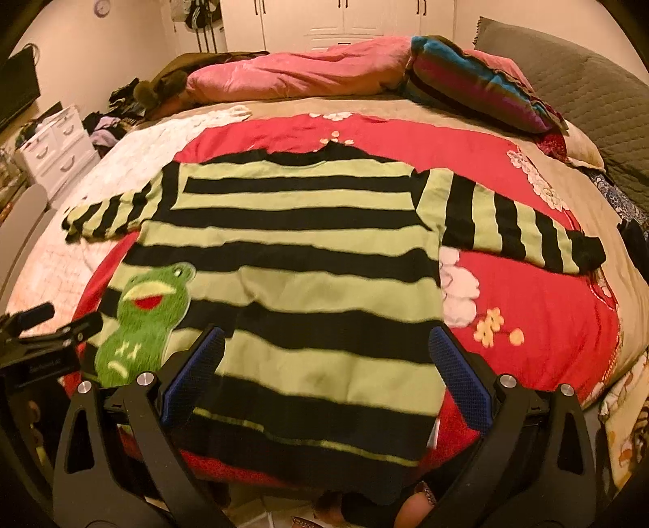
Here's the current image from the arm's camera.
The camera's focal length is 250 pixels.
<question>The sweater at (308, 251) — depth?
A. 18.3 centimeters B. 27.6 centimeters</question>
<answer>B. 27.6 centimeters</answer>
<question>Which of the two, the point at (313, 471) or the pink duvet at (292, 77), is further from the camera?
A. the point at (313, 471) B. the pink duvet at (292, 77)</question>
<answer>B. the pink duvet at (292, 77)</answer>
<question>Not the pixel distance, the real one: how far is the pink duvet at (292, 77) from the sweater at (308, 251)?
A. 147.7 centimeters B. 37.6 centimeters C. 292.5 centimeters D. 74.6 centimeters</question>
<answer>D. 74.6 centimeters</answer>
<question>How far off is the point at (493, 102) from whoever took this picture?
A. 53.0 centimeters B. 25.3 centimeters C. 12.1 centimeters D. 5.8 centimeters</question>
<answer>A. 53.0 centimeters</answer>
